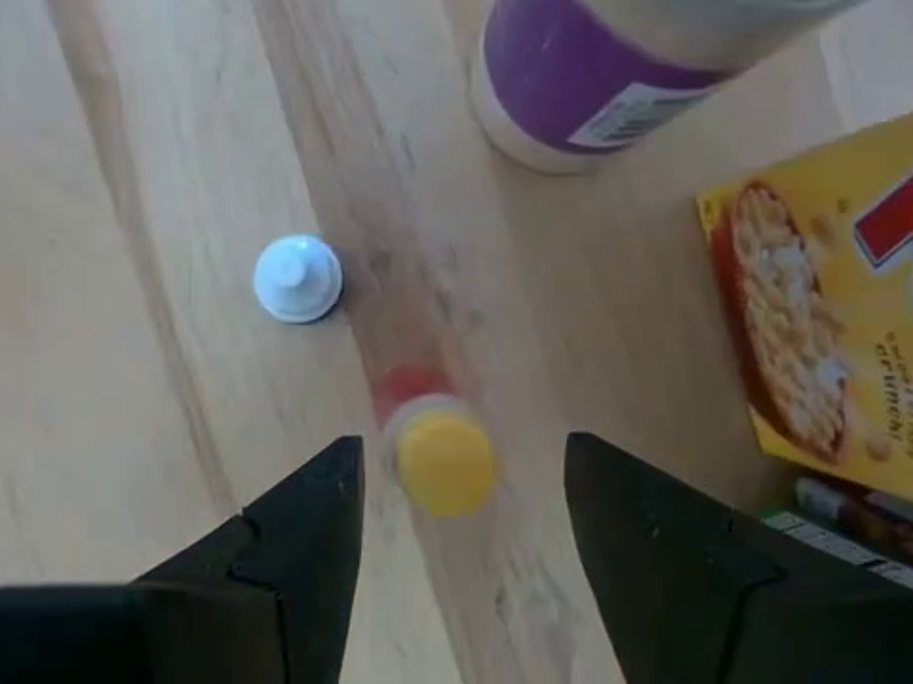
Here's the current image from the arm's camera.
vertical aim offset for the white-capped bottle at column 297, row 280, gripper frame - 2.9 cm up
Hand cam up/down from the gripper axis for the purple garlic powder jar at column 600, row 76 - up
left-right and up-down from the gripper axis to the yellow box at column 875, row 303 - 7.5 cm right, then 2.5 cm up
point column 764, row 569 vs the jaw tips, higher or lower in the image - lower
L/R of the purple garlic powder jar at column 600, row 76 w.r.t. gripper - right
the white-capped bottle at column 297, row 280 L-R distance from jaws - 3.0 cm left
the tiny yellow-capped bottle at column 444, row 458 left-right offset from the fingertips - 0.4 cm left
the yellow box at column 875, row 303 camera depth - 11.0 cm
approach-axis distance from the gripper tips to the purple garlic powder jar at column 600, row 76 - 1.3 cm
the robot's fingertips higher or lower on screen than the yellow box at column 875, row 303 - lower
